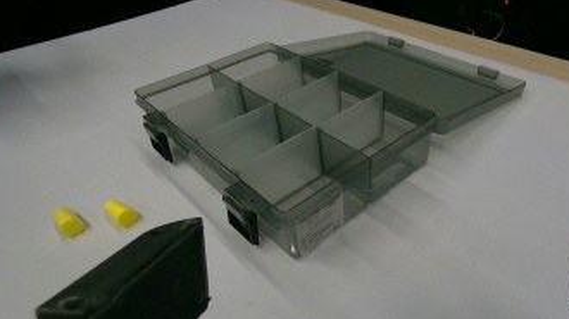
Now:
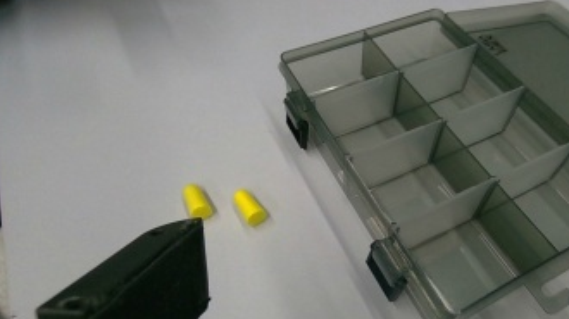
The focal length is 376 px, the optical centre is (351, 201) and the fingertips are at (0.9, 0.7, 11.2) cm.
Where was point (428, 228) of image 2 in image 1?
[278, 183]
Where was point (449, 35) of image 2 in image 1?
[281, 58]
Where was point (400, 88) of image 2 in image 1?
[243, 95]
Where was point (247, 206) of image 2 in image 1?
[116, 210]
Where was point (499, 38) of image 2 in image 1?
[327, 58]
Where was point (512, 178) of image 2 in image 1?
[339, 130]
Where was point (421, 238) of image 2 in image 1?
[278, 196]
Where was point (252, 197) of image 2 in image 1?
[122, 204]
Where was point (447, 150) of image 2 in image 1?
[288, 128]
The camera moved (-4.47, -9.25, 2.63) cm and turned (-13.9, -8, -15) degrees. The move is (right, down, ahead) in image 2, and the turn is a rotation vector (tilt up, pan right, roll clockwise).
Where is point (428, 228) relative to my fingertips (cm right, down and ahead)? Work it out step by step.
Match in image 1: (278, 183)
Lens distortion: small
With the camera's turn undone = (278, 183) rotated by (13.9, 8, 15) degrees = (348, 78)
Parallax in y = 78 - 228 = -150 px
Pixels from centre = 78 - 201 = -123 px
Depth = (focal length × move down - pixels from centre × move ahead) / parallax = (376 × (-9.25) - (-123) × 2.63) / (-150) = (-3478 - (-323.49)) / (-150) = -3154.51 / (-150) = 21.0 cm
Right of the camera = (x - centre x) × depth / focal length = (428 - 351) × 21.0 / 376 = 4.3 cm
Down from the camera = (y - centre y) × depth / focal length = (228 - 201) × 21.0 / 376 = 1.5 cm
Offset = (right, down, depth) - fingertips = (4.3, 1.5, 21.0) - (0.9, 0.7, 11.2) = (3.4, 0.8, 9.8) cm
Between the fingers? no
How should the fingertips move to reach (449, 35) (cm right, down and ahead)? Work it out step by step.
Match in image 1: (281, 58)
Lens distortion: small
With the camera's turn undone = (281, 58) rotated by (13.9, 8, 15) degrees = (385, -65)
Parallax in y = -65 - 35 = -100 px
Pixels from centre = -65 - 201 = -266 px
Depth = (focal length × move down - pixels from centre × move ahead) / parallax = (376 × (-9.25) - (-266) × 2.63) / (-100) = (-3478 - (-699.58)) / (-100) = -2778.42 / (-100) = 27.8 cm
Right of the camera = (x - centre x) × depth / focal length = (449 - 351) × 27.8 / 376 = 7.2 cm
Down from the camera = (y - centre y) × depth / focal length = (35 - 201) × 27.8 / 376 = -12.3 cm
Offset = (right, down, depth) - fingertips = (7.2, -12.3, 27.8) - (0.9, 0.7, 11.2) = (6.3, -13.0, 16.6) cm
Between the fingers? no
